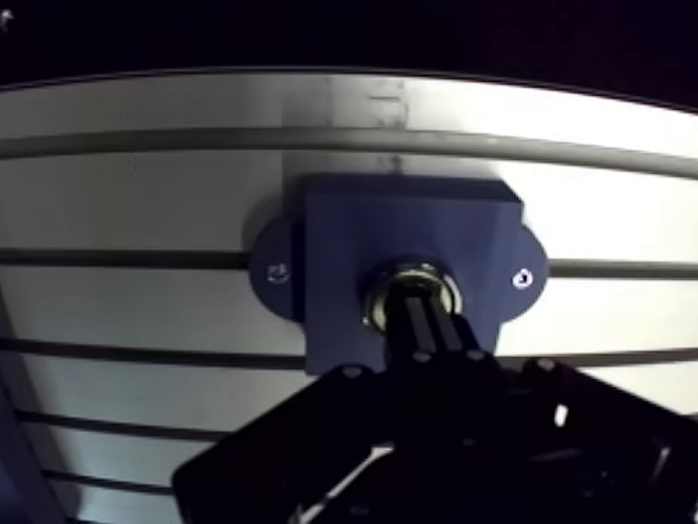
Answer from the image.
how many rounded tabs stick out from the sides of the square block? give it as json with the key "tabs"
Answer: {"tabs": 2}
distance camera the spot at pixel (223, 85)
[millimeters] A rough figure will do. Leave out the unit.
Answer: 178
Say which is more distant from the camera: the spot at pixel (91, 74) or the spot at pixel (169, 372).
Answer: spot at pixel (169, 372)
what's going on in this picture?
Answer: a black gripper is reaching down to a shiny metal ring at a blue block, which sits on a grooved metal surface.
How far does the bearing at pixel (381, 283) lie from the point of view of this shot (millimeters)? A rough figure will do. Leave out the unit.
Answer: 182
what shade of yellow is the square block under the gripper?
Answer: it's not yellow, it's blue
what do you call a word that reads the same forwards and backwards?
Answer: it's called a palindrome.
